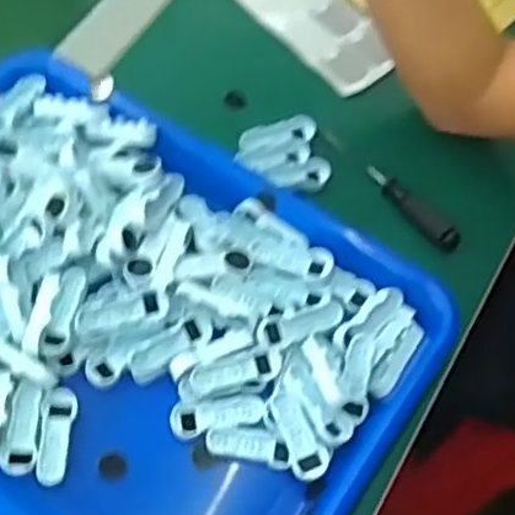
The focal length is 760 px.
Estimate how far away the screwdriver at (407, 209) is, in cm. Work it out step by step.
Edge pixels: (366, 170), (457, 246)
Physical span across the view ≈ 7.7 cm
Span in the image = sqrt((457 - 366)^2 + (246 - 170)^2) = 119 px
Distance = focal length * physical span / span in the image = 760 * 7.7 / 119 = 49.2 cm
